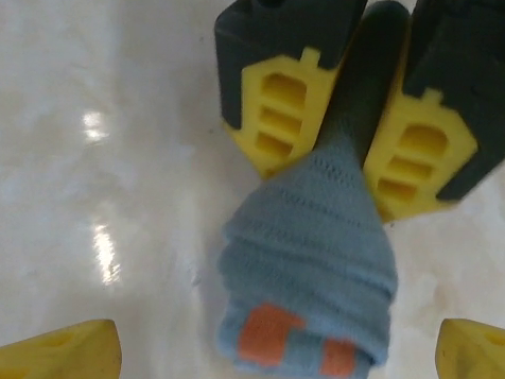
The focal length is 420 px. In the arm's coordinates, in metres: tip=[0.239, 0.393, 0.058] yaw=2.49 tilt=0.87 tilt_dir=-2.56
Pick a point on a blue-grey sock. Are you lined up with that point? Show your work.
Blue-grey sock: at (308, 254)
Going straight down, the gripper lands at: (266, 341)
Offset right in the image ~ 0.008 m
Offset up in the image ~ 0.020 m
Image right, in the arm's axes = (cos(yaw), sin(yaw)) = (cos(2.49), sin(2.49)) = (-0.795, 0.606)
Image up, in the arm's axes = (-sin(yaw), cos(yaw)) = (-0.606, -0.795)
Move = offset right * image right + offset up * image up = 0.008 * (-0.795, 0.606) + 0.020 * (-0.606, -0.795) = (-0.018, -0.011) m
New position = tip + move = (0.239, 0.393) + (-0.018, -0.011) = (0.221, 0.382) m
Distance to move = sqrt((-0.018)**2 + (-0.011)**2) = 0.021 m
Lined up (within 0.02 m)? 0.021 >= 0.02, so no
